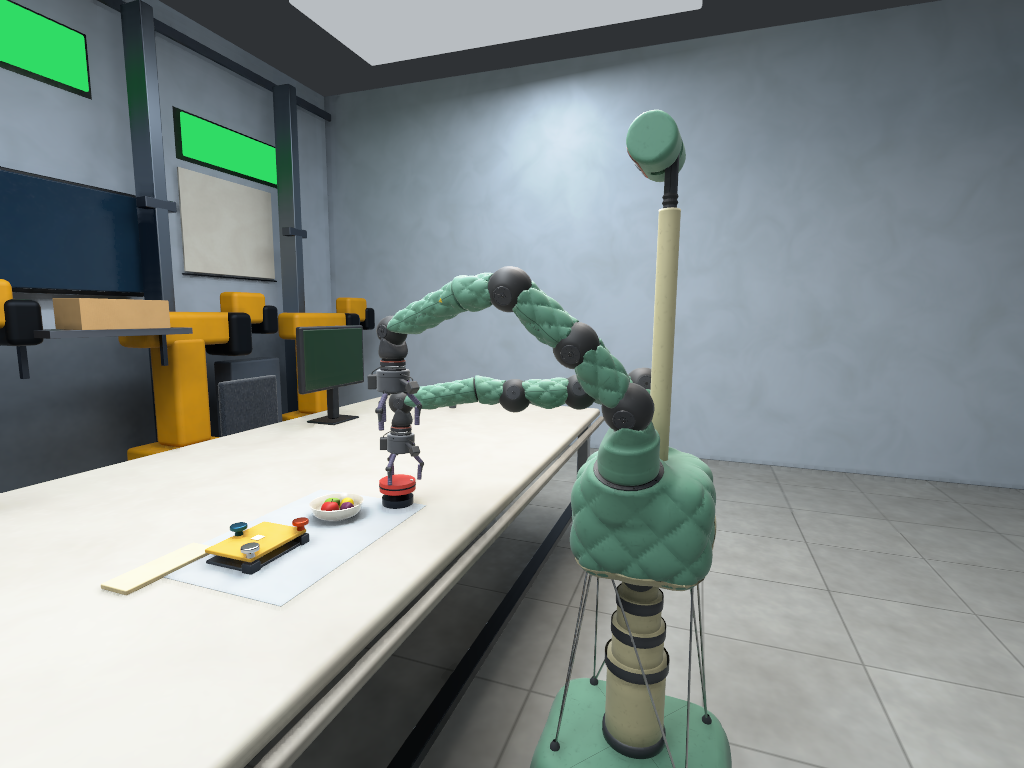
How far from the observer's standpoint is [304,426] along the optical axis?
270.5cm

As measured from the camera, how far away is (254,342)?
512.9 centimetres

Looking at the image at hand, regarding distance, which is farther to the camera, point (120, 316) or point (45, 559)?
point (120, 316)

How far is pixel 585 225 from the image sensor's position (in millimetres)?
5124

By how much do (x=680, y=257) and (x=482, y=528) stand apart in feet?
13.34

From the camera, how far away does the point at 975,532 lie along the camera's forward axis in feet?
11.05

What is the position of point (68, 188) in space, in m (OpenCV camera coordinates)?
(-2.952, -1.301, 3.468)

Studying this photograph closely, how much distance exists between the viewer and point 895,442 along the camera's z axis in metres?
4.47

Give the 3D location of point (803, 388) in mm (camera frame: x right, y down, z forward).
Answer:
(2605, 40, 4656)

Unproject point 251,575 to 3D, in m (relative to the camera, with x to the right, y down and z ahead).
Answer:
(-0.585, 0.430, 1.169)

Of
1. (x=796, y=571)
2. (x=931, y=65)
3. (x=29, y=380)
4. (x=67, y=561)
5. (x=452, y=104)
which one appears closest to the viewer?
(x=67, y=561)

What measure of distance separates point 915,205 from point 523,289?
15.311 ft

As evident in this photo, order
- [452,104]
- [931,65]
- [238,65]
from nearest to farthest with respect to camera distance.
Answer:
[931,65] < [238,65] < [452,104]

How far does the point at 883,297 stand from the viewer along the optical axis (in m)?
4.37

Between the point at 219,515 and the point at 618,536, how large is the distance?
44.89 inches

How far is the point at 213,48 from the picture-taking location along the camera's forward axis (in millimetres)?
4591

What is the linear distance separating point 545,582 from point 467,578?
0.41m

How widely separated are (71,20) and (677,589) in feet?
16.71

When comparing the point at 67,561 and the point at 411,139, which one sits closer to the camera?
the point at 67,561

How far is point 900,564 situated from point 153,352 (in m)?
4.90

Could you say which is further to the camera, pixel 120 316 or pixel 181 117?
pixel 181 117

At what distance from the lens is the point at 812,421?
15.303 ft

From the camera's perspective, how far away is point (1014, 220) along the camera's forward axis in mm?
4025
